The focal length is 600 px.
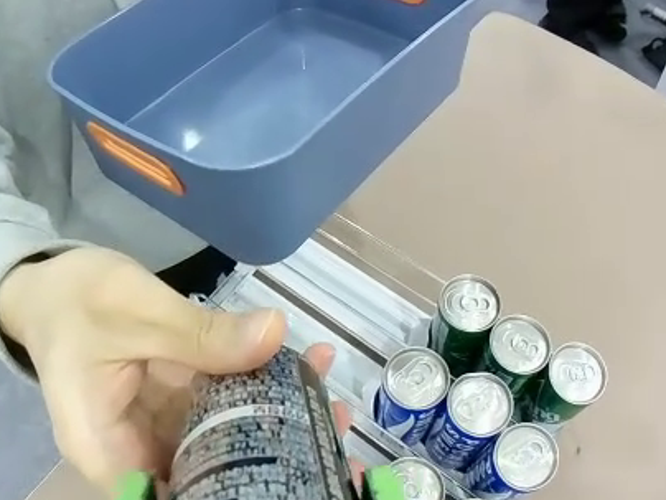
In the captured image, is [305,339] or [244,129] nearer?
[244,129]

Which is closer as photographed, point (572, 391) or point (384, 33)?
point (572, 391)

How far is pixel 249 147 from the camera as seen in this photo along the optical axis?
42.4 centimetres

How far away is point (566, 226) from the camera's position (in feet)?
2.231

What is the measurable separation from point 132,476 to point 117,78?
1.137ft

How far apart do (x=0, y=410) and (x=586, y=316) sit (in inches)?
60.16

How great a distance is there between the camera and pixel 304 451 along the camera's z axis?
0.125 metres

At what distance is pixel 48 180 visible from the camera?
49.4 centimetres

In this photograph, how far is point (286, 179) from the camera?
30.5 cm

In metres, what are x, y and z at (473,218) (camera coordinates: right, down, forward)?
(0.166, -0.038, 0.688)

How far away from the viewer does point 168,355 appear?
0.594 feet

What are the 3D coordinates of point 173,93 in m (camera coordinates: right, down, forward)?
(-0.124, -0.127, 0.451)

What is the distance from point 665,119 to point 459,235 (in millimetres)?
411

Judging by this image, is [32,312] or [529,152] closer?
[32,312]

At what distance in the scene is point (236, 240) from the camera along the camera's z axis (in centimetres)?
34.6

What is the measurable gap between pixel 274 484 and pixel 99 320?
10.6 cm

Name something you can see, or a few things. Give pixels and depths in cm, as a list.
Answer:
- black Pepsi can [259,482]: 11.0 cm

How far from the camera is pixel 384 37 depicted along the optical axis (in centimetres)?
49.3
